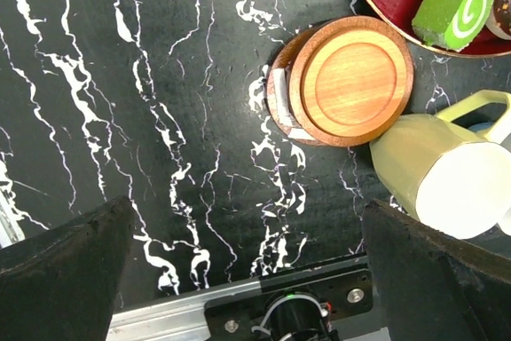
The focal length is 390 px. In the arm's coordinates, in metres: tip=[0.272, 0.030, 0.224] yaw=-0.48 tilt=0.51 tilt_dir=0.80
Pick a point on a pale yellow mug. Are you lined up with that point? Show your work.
Pale yellow mug: pixel (446, 170)
Spot straight below the gripper: (212, 88)
Gap right in the picture ~ 0.159 m
Gap up in the picture ~ -0.038 m
Picture right, in the arm's axes = (cos(yaw), sin(yaw)) = (cos(-0.48), sin(-0.48)) = (0.887, -0.462)
Picture up, in the arm's axes = (-sin(yaw), cos(yaw)) = (0.462, 0.887)
Move = gap right * picture right + gap up * picture up = 0.159 * (0.887, -0.462) + (-0.038) * (0.462, 0.887) = (0.123, -0.107) m
New position = tip + move = (0.272, 0.030) + (0.123, -0.107) = (0.395, -0.077) m
Distance to move = sqrt(0.123**2 + (-0.107)**2) = 0.163 m
Lined up (within 0.02 m)? 0.163 >= 0.02, so no
